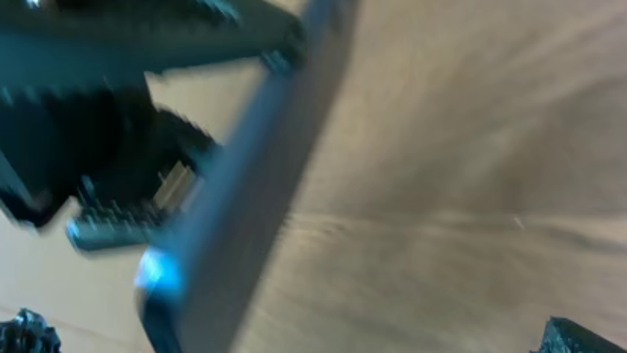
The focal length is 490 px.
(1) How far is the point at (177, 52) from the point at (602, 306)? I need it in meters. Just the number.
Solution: 0.201
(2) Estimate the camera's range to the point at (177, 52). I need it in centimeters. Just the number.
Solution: 11.3
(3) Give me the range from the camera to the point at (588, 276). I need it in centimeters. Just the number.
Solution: 22.1
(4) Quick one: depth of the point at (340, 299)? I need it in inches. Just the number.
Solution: 14.9
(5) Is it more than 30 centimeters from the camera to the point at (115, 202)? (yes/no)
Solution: no
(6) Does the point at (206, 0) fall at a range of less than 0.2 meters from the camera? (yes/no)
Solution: yes
